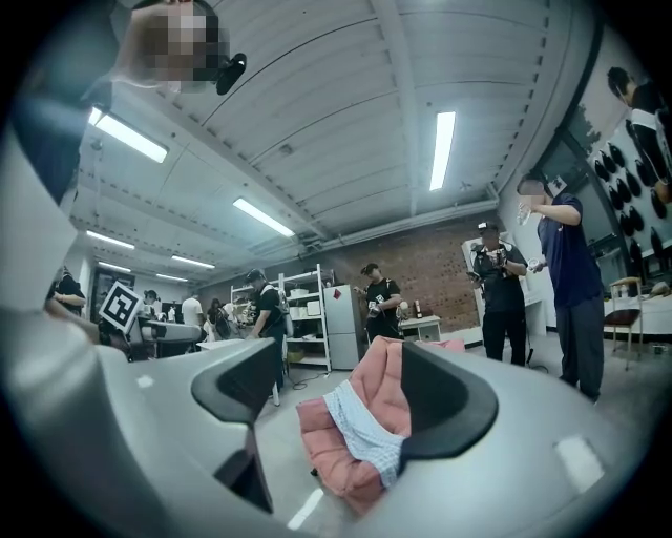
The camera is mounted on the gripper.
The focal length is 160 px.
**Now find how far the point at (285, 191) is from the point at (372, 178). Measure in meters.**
about 1.37 m

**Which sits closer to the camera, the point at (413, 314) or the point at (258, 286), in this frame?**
the point at (258, 286)

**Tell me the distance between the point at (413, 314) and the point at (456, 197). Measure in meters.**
about 2.53 m

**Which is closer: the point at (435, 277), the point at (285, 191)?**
the point at (285, 191)

